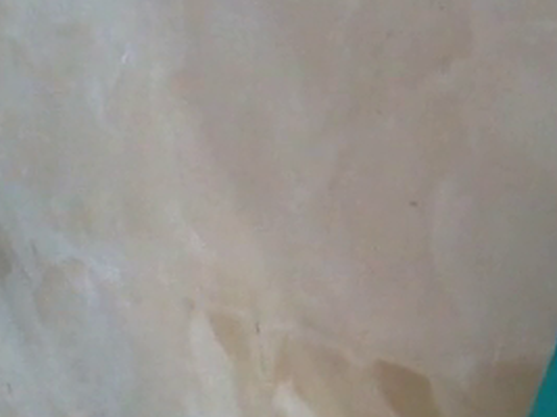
Can you tell if pixel column 378, row 322 is closer to the camera than pixel column 46, row 388?
=> yes
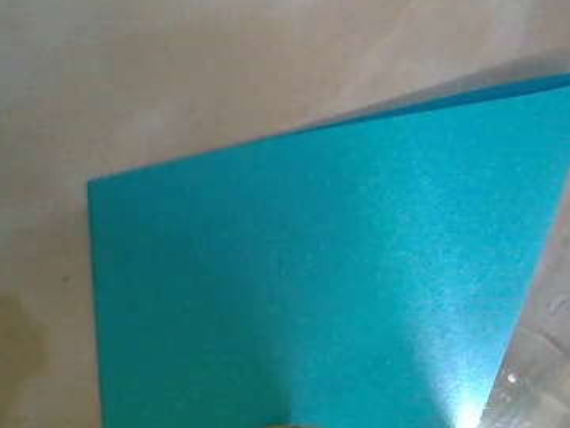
Can you tell if pixel column 537, row 279 is closer to the camera than pixel column 279, row 344?
=> no
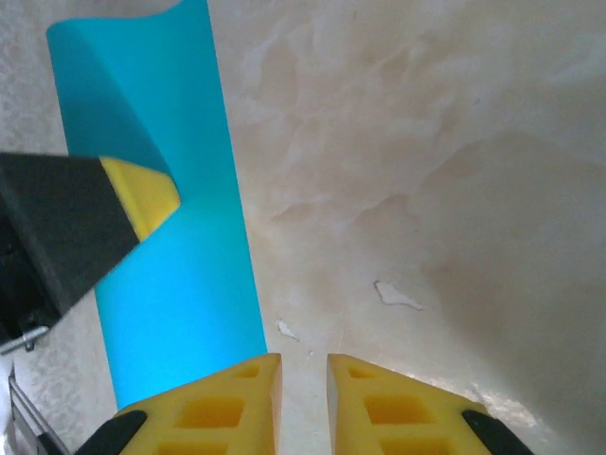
Can you tell if pixel column 89, row 254 is closer to the camera than pixel column 536, row 394?
=> no
